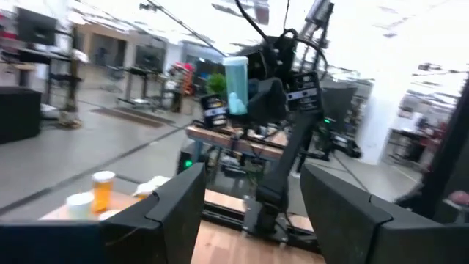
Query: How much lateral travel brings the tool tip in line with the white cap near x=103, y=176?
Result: 220 millimeters to the left
